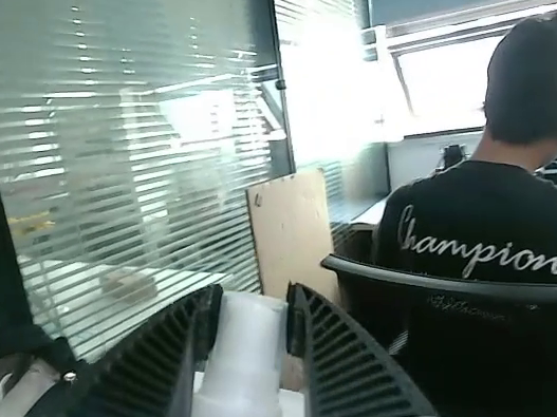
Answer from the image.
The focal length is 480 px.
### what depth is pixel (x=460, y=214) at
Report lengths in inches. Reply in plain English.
The estimated depth of pixel (x=460, y=214) from the camera is 30.2 inches.

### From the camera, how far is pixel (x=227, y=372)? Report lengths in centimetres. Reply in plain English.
Looking through the camera, pixel (x=227, y=372) is about 12.3 centimetres away.

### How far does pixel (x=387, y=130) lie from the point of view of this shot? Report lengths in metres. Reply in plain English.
Pixel (x=387, y=130) sits 2.264 metres from the camera.

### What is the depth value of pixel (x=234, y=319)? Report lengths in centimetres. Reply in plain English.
From where the picture was taken, pixel (x=234, y=319) is about 12.7 centimetres away.

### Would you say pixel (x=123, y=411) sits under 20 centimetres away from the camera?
yes

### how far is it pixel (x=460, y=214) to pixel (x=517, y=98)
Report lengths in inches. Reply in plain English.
Measured in 3D, the distance from pixel (x=460, y=214) to pixel (x=517, y=98) is 7.6 inches.

